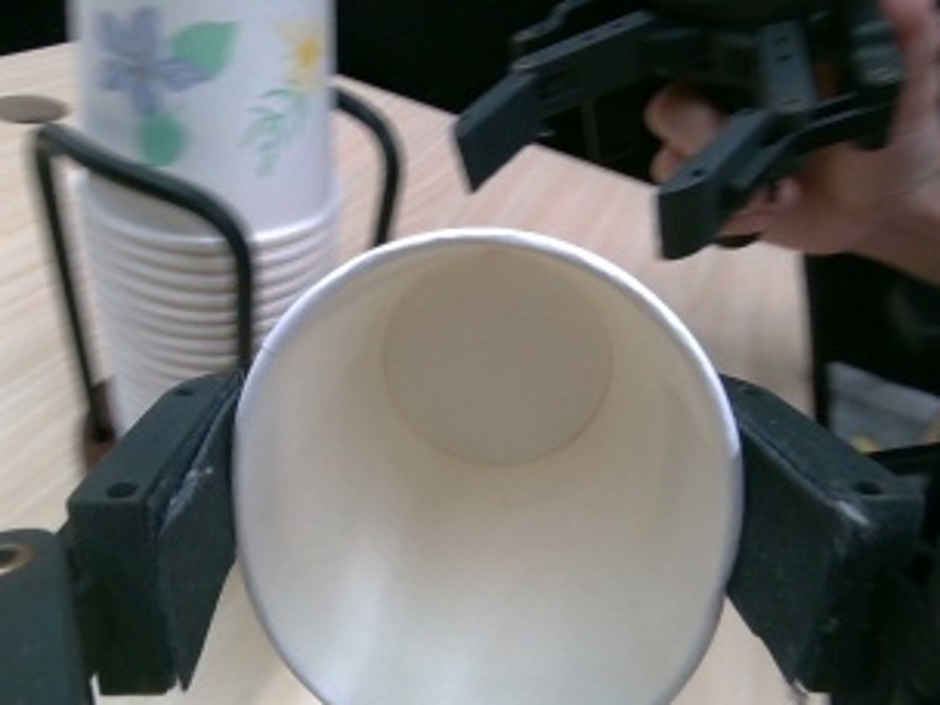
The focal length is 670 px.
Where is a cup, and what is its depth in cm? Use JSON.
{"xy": [490, 462], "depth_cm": 13.6}
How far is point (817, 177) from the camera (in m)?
0.27
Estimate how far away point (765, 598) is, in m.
0.08
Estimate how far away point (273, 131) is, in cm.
15.7
